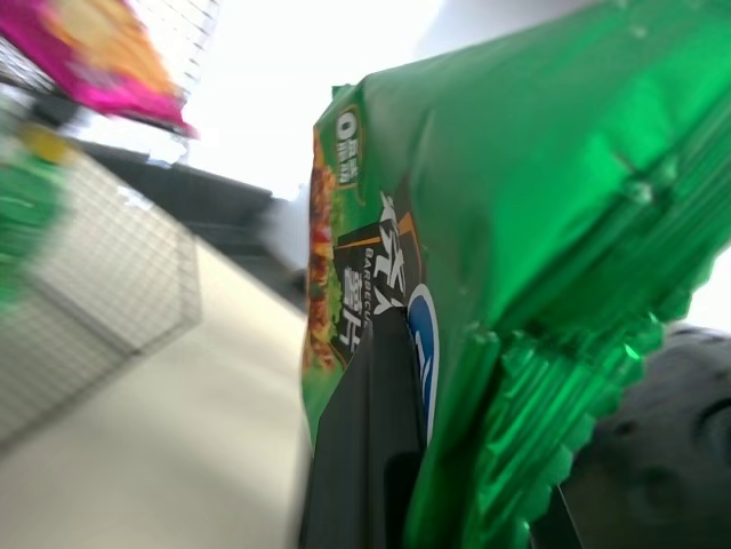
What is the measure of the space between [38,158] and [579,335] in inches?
14.56

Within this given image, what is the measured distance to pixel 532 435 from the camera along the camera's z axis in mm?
61

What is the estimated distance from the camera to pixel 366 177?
12.8 centimetres

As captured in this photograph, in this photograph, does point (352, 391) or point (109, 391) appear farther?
point (109, 391)

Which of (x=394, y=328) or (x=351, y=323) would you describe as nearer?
(x=394, y=328)

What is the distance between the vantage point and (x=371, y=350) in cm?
7.8

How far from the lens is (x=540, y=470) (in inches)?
2.45

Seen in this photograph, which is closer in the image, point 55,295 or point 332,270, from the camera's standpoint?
point 332,270

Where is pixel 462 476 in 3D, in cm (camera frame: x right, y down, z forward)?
(1.4, 2.9, 6.5)

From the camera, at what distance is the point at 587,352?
2.41 inches

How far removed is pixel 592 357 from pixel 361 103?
4.00 inches

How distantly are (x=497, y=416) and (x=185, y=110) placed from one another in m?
0.363

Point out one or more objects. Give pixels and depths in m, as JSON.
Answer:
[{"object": "bag", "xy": [547, 229], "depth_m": 0.059}]

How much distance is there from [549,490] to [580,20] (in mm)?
73

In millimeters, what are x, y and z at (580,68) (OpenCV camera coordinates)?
(32, -31, 65)

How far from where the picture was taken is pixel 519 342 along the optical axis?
0.197 feet

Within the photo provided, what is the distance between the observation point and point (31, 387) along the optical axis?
336 mm

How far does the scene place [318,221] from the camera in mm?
164
